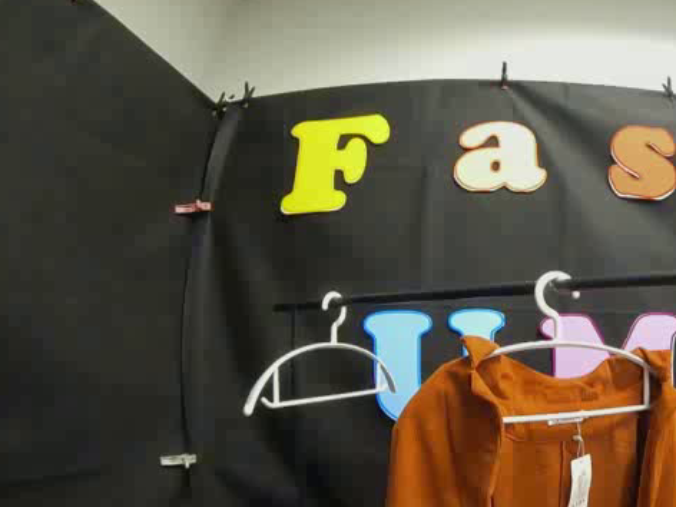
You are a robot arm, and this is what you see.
Query: Estimate the camera's range to the spot at pixel [136, 171]. Report lengths in cm.
Result: approximately 119.6 centimetres
Query: How far away does the spot at pixel [470, 168] sit from the point where this was shot? Report lengths in cm.
Result: approximately 117.1 centimetres
Query: Is distance camera to the spot at pixel [165, 321] smaller than 200 centimetres? Return a boolean.
Result: true
Query: Which is nearer to the camera, would you say: the spot at pixel [461, 251] or the spot at pixel [606, 400]?
Result: the spot at pixel [606, 400]
